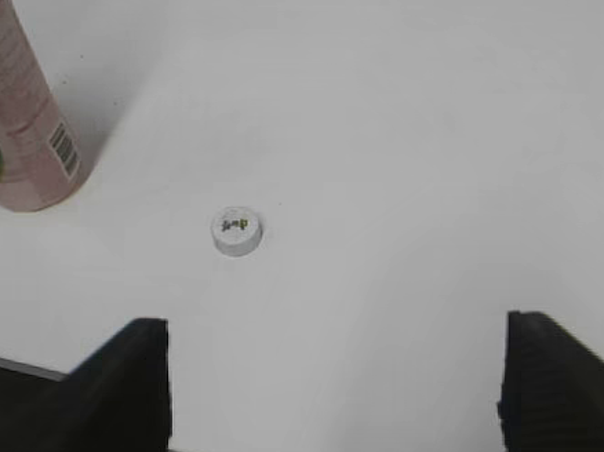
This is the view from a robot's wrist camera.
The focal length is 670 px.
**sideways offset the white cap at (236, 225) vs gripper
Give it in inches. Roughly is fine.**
2 in left.

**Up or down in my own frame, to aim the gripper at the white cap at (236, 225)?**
Down.

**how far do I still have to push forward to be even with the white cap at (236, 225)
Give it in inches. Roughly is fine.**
11 in.

